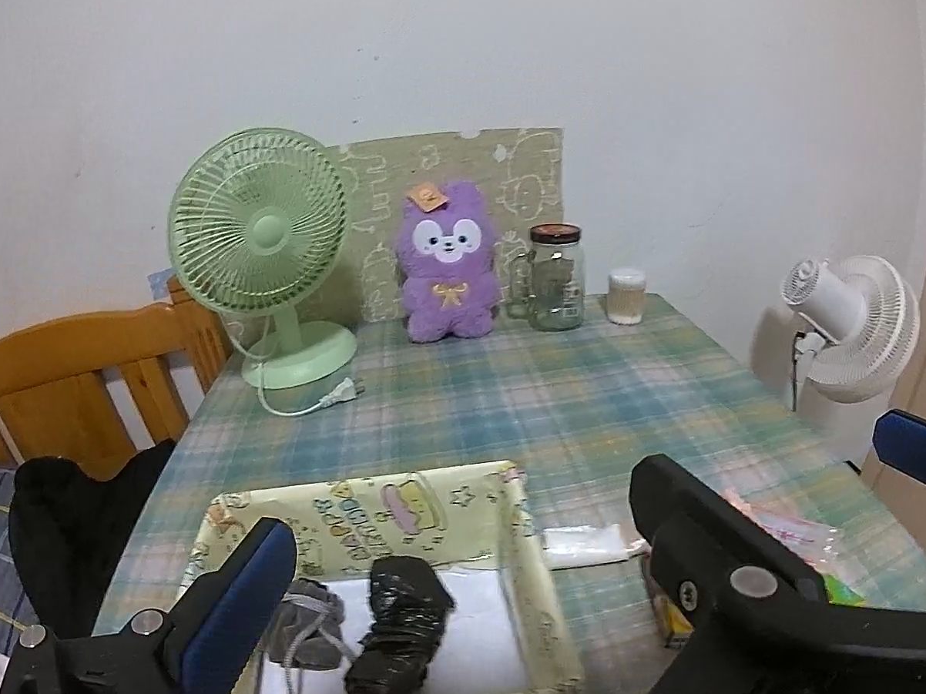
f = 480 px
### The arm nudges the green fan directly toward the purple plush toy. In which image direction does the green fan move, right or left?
right

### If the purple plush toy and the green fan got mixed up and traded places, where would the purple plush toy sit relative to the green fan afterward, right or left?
left

